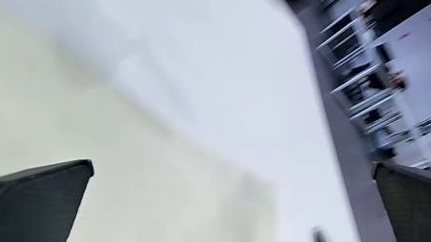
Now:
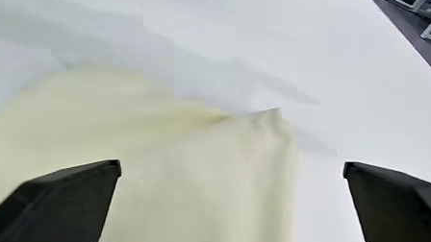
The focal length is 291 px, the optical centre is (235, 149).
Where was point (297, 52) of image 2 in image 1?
[233, 76]
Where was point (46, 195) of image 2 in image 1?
on the gripper
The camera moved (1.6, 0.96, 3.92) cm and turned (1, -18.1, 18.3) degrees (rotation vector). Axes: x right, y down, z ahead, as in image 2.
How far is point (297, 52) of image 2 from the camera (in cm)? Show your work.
In image 1: (233, 76)
Lens distortion: small
Corrected for the turn = (233, 76) rotated by (-1, 18.1, -18.3) degrees = (303, 68)
Parallax in y = 68 - 52 = 16 px
Pixels from centre = 68 - 149 = -81 px
Depth = (focal length * move down - pixels from centre * move ahead) / parallax = (291 * 0.96 - (-81) * 3.92) / 16 = (279.36 - (-317.52)) / 16 = 596.88 / 16 = 37.3 cm
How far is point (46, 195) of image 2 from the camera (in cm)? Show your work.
In image 1: it moves with the camera, so can't triangulate
Depth: about 6.4 cm
